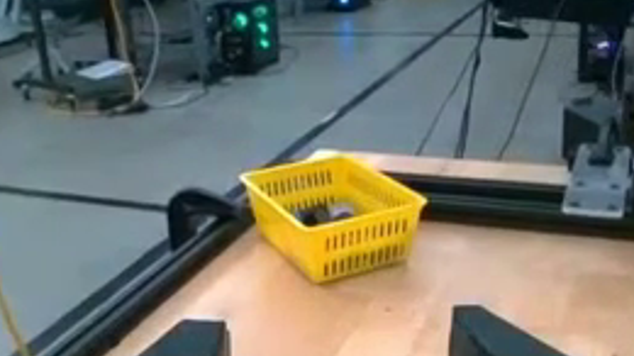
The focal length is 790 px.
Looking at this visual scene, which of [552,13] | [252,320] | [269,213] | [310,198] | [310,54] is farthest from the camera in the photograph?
[310,54]

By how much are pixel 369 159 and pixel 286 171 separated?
7.12 inches

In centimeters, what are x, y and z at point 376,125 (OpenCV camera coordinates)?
(28.3, -25.4, 389.1)

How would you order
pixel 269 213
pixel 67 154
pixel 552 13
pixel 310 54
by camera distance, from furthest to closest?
pixel 310 54 → pixel 67 154 → pixel 552 13 → pixel 269 213

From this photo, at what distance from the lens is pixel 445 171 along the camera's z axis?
85.3cm

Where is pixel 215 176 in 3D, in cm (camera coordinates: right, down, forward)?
(-44.2, -0.5, 339.7)

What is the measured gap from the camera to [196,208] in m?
0.758

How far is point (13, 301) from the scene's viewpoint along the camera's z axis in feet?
8.069

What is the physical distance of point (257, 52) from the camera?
508.5 centimetres

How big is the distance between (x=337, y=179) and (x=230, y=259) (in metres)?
0.142

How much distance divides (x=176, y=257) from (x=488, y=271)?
0.262 m

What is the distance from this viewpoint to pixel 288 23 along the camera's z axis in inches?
251.62

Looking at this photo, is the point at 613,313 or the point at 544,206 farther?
the point at 544,206

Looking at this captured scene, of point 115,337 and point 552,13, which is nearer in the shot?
point 115,337

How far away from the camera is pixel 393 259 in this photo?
66.6 cm

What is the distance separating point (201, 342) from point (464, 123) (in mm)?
3486

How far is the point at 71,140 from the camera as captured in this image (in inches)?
159.95

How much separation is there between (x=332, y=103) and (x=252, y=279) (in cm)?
372.5

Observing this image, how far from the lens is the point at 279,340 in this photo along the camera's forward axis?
0.570 metres

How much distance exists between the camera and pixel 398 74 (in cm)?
481.4

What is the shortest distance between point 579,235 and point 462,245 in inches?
4.01

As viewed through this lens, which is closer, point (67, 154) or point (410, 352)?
point (410, 352)

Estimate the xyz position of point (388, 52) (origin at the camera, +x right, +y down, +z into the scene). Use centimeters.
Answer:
(46.8, -83.4, 532.4)
